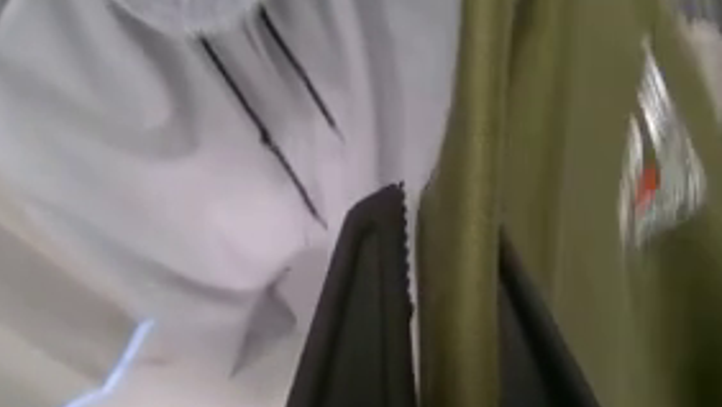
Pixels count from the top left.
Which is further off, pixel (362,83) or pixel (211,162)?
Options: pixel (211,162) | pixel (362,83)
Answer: pixel (211,162)
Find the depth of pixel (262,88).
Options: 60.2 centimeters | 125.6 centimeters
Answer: 60.2 centimeters
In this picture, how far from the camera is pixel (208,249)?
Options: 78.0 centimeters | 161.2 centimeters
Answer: 78.0 centimeters
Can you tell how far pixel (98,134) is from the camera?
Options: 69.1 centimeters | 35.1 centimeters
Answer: 69.1 centimeters
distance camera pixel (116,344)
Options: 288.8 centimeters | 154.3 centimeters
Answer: 154.3 centimeters
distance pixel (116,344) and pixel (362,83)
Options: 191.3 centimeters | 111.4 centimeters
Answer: 111.4 centimeters
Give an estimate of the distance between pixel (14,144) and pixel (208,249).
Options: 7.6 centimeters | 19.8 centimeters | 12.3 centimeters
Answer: 19.8 centimeters
